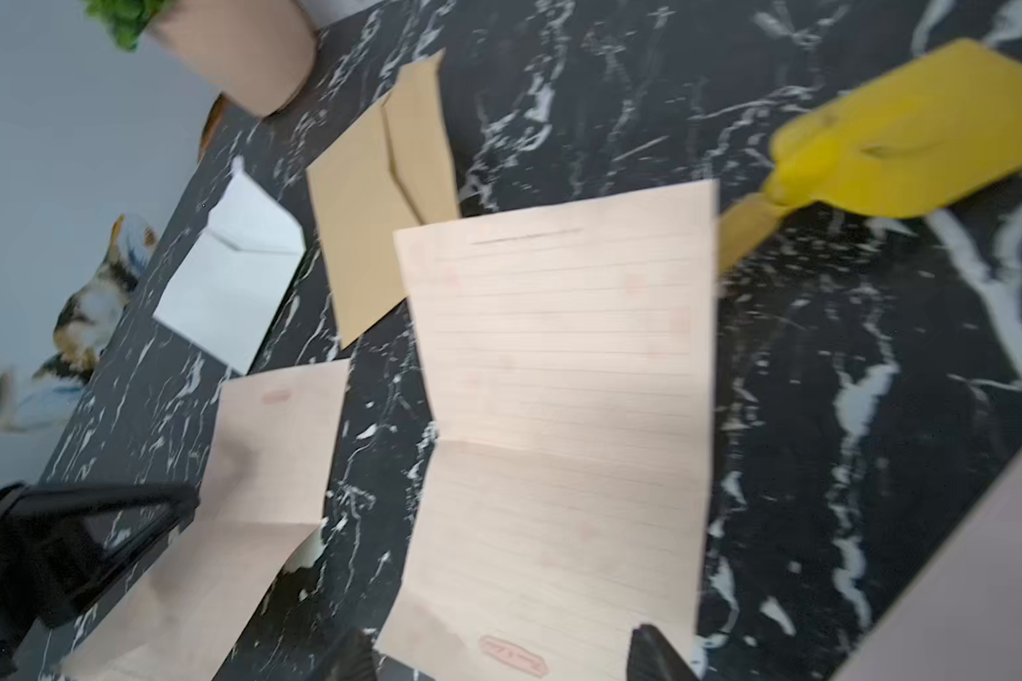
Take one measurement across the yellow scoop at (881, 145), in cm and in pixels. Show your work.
Real size ≈ 5.4 cm
Edges: (854, 90), (915, 216)
Apparent size = sqrt((915 - 854)^2 + (216 - 90)^2) = 140 px
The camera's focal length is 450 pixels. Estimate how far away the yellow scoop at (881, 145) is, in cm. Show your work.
Distance from the camera = focal length * real size / apparent size = 450 * 5.4 / 140 = 17.4 cm
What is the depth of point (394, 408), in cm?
27.6
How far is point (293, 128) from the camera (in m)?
0.474
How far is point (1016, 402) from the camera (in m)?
0.144
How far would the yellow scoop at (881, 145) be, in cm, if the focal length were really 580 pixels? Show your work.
Distance from the camera = focal length * real size / apparent size = 580 * 5.4 / 140 = 22.4 cm
